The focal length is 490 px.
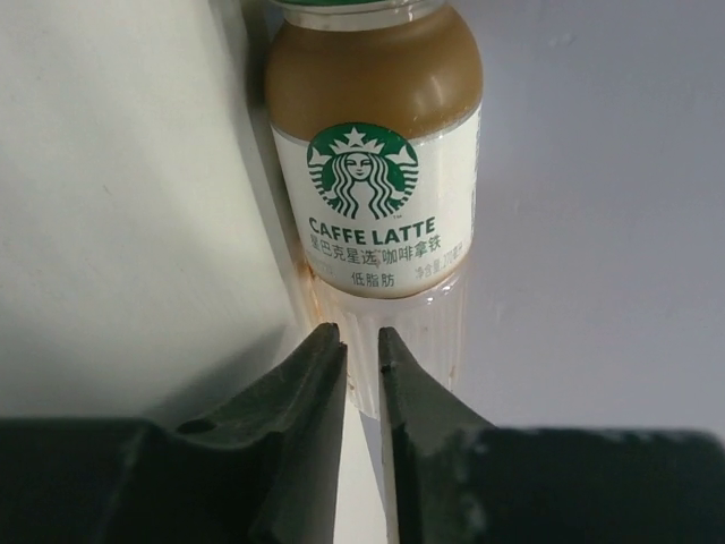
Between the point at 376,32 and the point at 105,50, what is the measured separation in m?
0.04

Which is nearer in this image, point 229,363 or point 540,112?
point 229,363

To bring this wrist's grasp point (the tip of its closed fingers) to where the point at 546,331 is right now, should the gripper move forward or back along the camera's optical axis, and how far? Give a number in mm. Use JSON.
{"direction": "forward", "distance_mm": 55}

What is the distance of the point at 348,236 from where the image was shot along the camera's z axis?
0.12 meters

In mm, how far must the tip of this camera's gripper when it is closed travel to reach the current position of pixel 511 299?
77

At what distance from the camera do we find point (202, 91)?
9.3 cm

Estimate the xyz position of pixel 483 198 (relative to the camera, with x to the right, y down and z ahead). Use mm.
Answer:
(41, -24, 163)

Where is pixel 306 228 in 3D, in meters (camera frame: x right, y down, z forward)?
(-0.014, -0.011, 0.124)

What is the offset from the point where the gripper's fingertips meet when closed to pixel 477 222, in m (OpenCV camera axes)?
(0.042, -0.036, 0.023)

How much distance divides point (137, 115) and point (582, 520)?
7.9 cm

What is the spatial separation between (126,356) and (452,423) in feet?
0.17

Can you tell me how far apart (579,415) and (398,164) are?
0.20 meters

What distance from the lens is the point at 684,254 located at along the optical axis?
161 millimetres

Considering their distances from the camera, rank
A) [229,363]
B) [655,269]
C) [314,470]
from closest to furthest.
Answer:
[314,470], [229,363], [655,269]

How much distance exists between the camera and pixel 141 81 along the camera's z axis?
7.7 centimetres

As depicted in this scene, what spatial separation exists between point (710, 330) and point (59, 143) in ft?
0.70

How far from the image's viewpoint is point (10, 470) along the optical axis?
0.105 ft

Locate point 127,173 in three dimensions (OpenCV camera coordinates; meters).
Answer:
(-0.036, -0.015, 0.076)

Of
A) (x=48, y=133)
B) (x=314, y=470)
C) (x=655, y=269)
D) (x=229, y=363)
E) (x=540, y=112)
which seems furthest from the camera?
(x=655, y=269)

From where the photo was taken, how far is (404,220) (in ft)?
0.37

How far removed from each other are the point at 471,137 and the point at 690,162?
0.08 m

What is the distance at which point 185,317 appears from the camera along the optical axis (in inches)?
3.71

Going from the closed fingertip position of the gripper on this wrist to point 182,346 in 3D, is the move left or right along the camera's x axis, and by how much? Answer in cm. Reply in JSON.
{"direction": "left", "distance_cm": 3.3}

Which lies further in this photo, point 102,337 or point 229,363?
point 229,363

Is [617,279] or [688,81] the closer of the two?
[688,81]

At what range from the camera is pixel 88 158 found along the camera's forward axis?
0.07 metres

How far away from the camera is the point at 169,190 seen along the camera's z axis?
8.6cm
